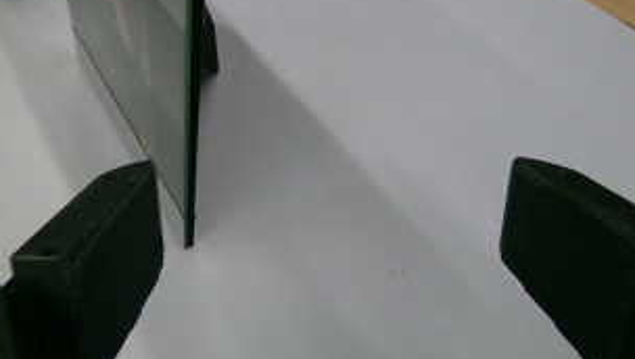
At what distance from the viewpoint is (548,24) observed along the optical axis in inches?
12.93

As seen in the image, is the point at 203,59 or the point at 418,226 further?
the point at 203,59

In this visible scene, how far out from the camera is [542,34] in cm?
32.3

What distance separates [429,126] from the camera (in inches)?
10.95

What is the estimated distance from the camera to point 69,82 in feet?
0.917

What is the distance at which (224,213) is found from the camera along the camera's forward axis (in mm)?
242

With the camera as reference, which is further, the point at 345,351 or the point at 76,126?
the point at 76,126

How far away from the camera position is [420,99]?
0.288 metres

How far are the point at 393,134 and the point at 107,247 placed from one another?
21.8cm

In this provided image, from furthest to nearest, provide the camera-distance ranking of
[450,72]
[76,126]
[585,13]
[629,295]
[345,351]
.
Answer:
[585,13] > [450,72] > [76,126] > [345,351] > [629,295]

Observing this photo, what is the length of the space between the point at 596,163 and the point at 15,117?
13.68 inches

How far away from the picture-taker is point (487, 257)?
0.240 metres

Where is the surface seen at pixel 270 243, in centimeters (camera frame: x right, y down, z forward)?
(-2.4, 3.3, 23.5)

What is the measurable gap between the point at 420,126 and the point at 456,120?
2.3 centimetres

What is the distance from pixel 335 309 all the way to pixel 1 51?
0.277 meters

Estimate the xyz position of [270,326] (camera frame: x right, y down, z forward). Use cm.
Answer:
(-2.2, 6.9, 21.6)

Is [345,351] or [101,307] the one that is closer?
[101,307]

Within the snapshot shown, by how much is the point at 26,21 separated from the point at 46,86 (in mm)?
69

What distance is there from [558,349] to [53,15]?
37.1 centimetres

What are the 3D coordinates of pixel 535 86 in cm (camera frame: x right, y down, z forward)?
(14.1, -6.1, 29.9)

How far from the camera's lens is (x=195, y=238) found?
23.4 cm

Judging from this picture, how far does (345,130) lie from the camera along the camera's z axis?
27.2 centimetres

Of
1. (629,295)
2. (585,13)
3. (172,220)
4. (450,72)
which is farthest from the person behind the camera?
(585,13)
